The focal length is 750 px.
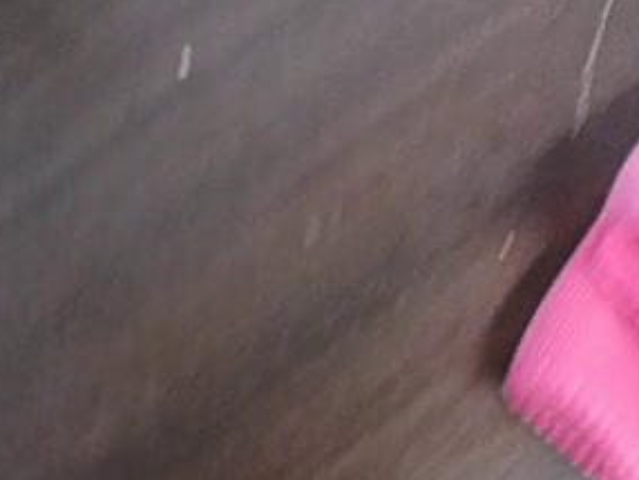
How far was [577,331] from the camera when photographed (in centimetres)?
15.4

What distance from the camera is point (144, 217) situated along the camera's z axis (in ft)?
0.572

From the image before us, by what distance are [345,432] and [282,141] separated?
0.230 feet

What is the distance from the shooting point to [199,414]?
0.160m

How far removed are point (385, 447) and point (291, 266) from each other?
0.046 meters

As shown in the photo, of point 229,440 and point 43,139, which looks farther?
point 43,139

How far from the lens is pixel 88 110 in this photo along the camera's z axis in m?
0.184

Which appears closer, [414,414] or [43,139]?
[414,414]

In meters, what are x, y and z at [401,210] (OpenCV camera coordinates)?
(0.019, -0.007, 0.175)

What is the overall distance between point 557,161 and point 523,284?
0.034 metres

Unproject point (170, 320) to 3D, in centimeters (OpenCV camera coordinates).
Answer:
(-3.3, 1.8, 16.6)

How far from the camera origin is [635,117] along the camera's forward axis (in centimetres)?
18.6

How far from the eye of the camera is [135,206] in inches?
6.90

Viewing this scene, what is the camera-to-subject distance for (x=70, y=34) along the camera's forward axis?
0.629ft

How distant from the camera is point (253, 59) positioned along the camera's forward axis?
18.9 cm

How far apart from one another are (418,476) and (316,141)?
0.082 metres

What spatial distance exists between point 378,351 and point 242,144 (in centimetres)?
5.9

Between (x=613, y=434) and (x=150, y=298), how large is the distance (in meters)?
0.107

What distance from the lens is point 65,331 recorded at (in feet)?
0.542

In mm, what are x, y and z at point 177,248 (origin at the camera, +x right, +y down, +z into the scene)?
(-33, 2, 172)
